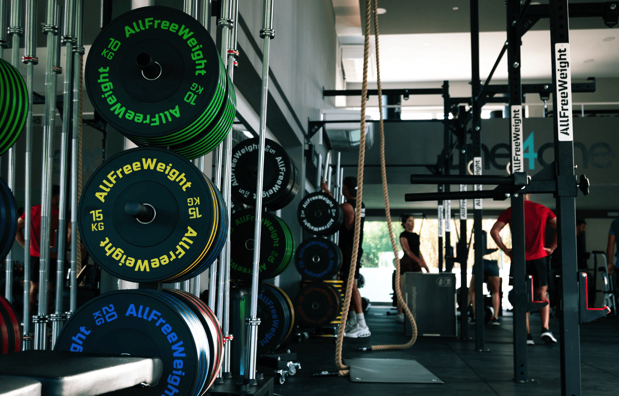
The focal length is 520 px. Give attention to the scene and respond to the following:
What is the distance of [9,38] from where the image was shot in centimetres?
299

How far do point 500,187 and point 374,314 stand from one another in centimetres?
604

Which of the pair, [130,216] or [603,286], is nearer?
[130,216]

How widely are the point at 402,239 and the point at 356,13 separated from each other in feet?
15.2

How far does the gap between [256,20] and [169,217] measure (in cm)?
209

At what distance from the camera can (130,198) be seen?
1.43 m

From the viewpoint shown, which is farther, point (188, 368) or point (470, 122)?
point (470, 122)

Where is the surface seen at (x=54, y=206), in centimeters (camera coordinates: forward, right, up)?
(380, -188, -6)

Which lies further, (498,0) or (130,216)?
(498,0)

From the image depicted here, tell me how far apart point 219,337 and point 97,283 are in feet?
6.36

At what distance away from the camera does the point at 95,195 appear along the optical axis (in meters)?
1.45

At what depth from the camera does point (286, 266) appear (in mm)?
2812

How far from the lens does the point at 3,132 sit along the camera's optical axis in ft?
4.48

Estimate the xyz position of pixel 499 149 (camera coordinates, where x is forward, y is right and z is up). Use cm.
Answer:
(755, 278, 71)

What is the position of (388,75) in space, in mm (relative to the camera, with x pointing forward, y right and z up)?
(11680, 1794, 2770)

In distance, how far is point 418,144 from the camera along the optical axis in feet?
25.4

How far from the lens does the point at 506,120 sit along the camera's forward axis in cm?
765

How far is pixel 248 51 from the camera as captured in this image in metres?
2.90

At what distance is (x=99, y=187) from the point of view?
1447 mm

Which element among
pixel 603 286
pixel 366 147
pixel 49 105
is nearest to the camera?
pixel 49 105

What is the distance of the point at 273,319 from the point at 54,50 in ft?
5.81

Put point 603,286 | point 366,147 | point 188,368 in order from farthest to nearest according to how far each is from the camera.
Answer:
point 603,286, point 366,147, point 188,368

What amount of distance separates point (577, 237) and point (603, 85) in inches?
179
